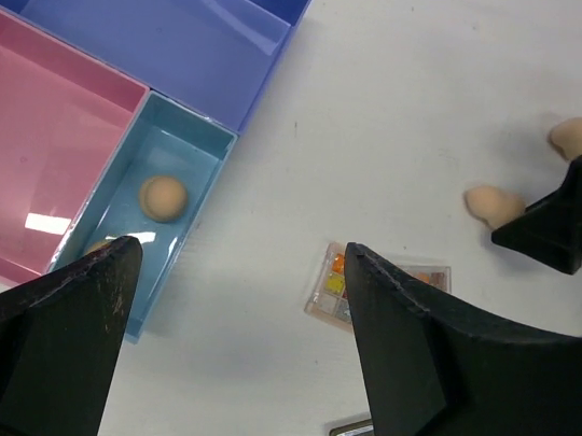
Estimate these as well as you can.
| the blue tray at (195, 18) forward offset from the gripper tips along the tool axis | 31.3 cm. |
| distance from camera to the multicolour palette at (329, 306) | 39.0 cm. |
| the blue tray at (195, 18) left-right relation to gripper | Left. |
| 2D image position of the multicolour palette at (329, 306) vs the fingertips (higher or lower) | Lower. |
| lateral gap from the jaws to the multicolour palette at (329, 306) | Right by 7.2 cm. |
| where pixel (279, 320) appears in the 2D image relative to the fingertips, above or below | Below. |
